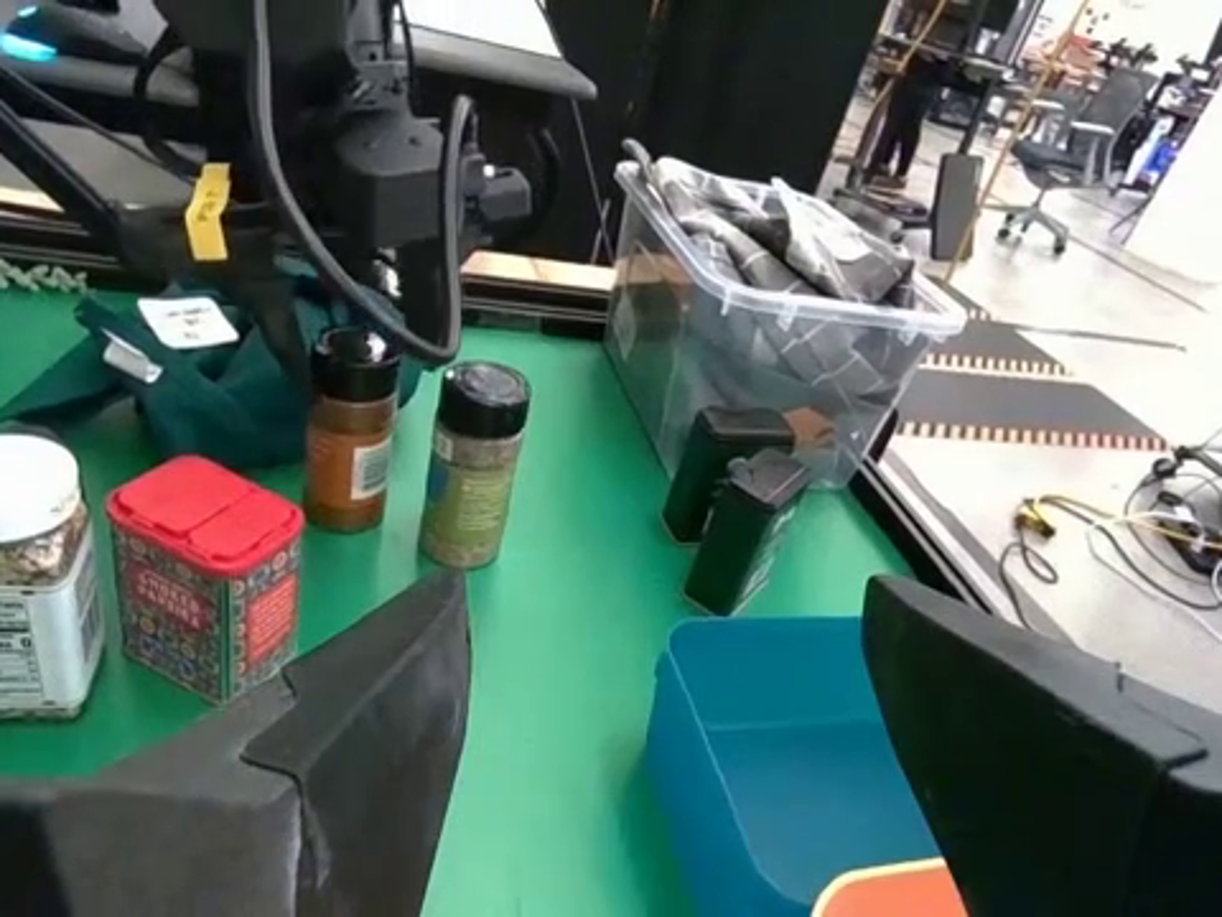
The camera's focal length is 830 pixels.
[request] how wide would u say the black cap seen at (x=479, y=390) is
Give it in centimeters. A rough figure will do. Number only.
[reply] 4
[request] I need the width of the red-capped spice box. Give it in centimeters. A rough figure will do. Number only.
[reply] 7
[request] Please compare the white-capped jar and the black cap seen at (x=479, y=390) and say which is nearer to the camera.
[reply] white-capped jar
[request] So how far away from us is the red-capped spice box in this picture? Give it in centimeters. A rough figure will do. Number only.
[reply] 31
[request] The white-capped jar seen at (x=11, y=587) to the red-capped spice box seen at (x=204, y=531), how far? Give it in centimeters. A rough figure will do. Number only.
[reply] 6
